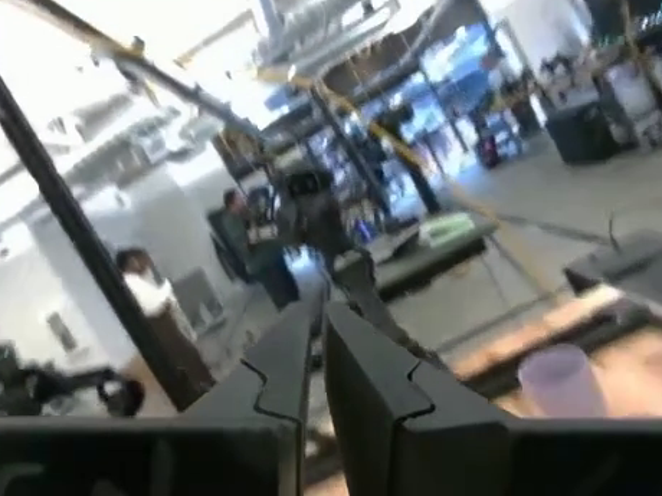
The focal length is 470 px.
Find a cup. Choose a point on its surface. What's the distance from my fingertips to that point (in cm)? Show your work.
Where the fingertips would meet: pixel (322, 321), depth ~ 10.9 cm
Cup: pixel (560, 387), depth ~ 51.3 cm
Forward = object depth - fingertip depth = 51.3 - 10.9 = 40.4 cm
Right of the fingertips ~ 30.2 cm
Down from the fingertips ~ 14.3 cm
Total distance = sqrt(forward**2 + right**2 + down**2) = sqrt(40.4**2 + 30.2**2 + 14.3**2) = 52.4 cm
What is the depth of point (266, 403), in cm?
6.1
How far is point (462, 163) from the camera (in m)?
5.42
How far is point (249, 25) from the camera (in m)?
4.63
